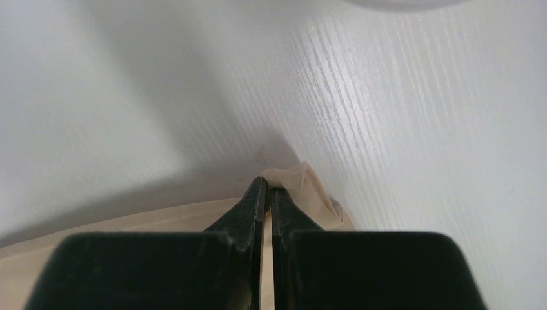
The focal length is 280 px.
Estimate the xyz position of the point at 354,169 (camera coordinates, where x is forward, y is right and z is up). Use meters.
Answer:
(0.185, 0.053, -0.009)

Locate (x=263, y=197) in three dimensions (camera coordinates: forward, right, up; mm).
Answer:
(119, -5, -17)

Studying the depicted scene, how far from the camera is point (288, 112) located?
0.168 metres

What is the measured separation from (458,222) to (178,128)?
0.213m

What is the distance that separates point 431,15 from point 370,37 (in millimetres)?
37

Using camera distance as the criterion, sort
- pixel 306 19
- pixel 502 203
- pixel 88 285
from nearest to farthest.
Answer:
pixel 88 285 → pixel 306 19 → pixel 502 203

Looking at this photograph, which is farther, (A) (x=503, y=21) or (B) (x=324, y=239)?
(A) (x=503, y=21)

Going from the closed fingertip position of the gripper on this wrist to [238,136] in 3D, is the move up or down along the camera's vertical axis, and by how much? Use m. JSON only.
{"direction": "up", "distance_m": 0.029}

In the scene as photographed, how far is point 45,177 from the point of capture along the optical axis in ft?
0.548

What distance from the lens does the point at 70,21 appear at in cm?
14.1

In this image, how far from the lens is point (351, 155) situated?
18.2 cm

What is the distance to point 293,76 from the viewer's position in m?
0.161

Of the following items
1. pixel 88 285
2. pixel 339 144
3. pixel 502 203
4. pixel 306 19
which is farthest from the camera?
pixel 502 203

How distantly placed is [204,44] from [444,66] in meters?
0.142

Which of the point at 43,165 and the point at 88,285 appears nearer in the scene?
the point at 88,285

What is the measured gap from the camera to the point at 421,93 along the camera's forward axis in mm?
172

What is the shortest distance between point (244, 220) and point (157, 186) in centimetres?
10.7

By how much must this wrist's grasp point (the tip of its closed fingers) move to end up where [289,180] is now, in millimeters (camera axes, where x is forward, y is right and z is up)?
(16, 12, 2)

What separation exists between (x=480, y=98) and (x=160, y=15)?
0.646 feet

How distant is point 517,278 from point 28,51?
385 millimetres

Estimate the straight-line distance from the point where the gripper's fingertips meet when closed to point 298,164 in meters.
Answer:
0.037

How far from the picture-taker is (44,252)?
0.573 ft

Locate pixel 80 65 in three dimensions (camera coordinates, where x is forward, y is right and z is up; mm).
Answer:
(148, -105, 49)

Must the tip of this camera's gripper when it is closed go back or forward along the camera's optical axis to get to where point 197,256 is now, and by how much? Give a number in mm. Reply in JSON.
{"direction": "back", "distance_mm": 117}

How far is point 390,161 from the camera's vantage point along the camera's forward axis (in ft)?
0.610

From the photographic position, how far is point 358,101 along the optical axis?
0.170 m

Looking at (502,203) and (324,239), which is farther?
(502,203)
